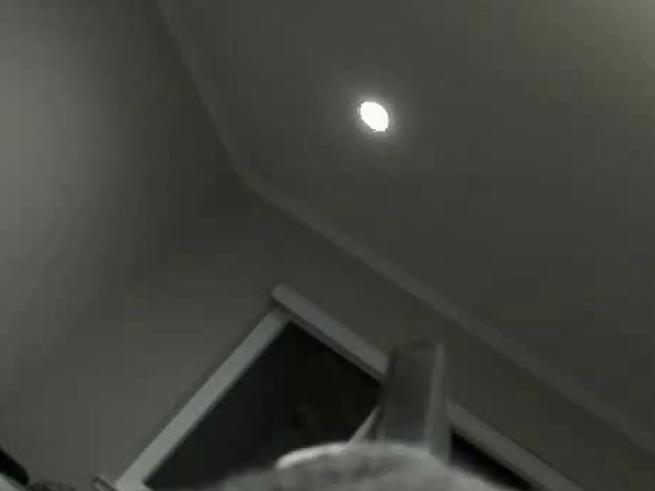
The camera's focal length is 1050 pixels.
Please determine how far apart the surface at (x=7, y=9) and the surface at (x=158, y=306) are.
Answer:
I get 175 centimetres.
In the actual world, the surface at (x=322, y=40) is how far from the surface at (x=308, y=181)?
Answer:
Around 110 centimetres.
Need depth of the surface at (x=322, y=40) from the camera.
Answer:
I'd say 391 centimetres.
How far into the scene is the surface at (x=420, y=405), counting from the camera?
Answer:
Depth: 13 centimetres.
